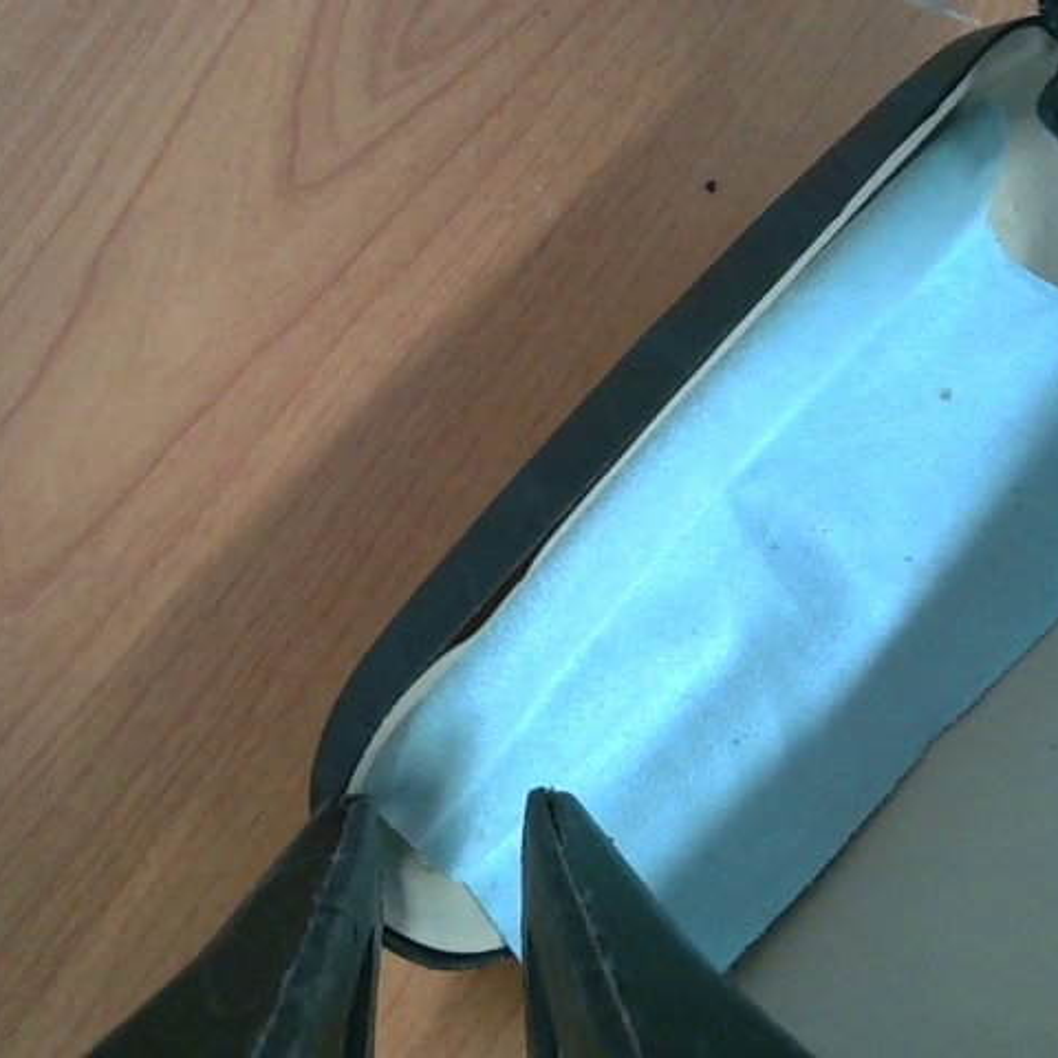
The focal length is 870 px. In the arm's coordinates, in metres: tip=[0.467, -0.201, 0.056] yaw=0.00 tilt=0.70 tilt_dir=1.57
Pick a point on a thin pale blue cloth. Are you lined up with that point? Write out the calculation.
Thin pale blue cloth: pixel (902, 474)
Where the gripper would land if lowered vertically: (450, 831)
Offset right in the picture ≈ 0.070 m
Offset up in the picture ≈ 0.051 m
Picture right, in the arm's axes = (cos(yaw), sin(yaw)) = (cos(0.00), sin(0.00)) = (1.000, 0.000)
Picture up, in the arm's axes = (-sin(yaw), cos(yaw)) = (0.000, 1.000)
Move = offset right · picture right + offset up · picture up = 0.070 · (1.000, 0.000) + 0.051 · (0.000, 1.000) = (0.070, 0.051) m
New position = tip + move = (0.467, -0.201) + (0.070, 0.051) = (0.537, -0.150) m
Distance to move = √(0.070² + 0.051²) = 0.087 m
Lined up (within 0.02 m)? 0.087 ≥ 0.02, so no
